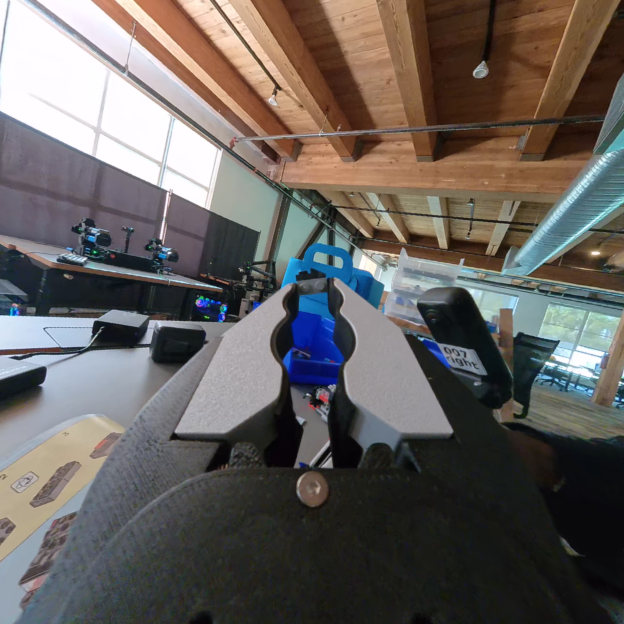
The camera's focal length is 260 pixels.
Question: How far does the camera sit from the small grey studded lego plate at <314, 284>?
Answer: ~137 mm.

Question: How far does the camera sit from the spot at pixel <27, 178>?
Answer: ~2468 mm.

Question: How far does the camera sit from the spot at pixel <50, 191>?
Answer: ~2628 mm.

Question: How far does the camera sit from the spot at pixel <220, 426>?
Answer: ~65 mm.

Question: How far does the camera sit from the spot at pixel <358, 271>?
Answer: ~1181 mm.

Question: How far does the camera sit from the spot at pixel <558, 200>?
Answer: ~2895 mm.

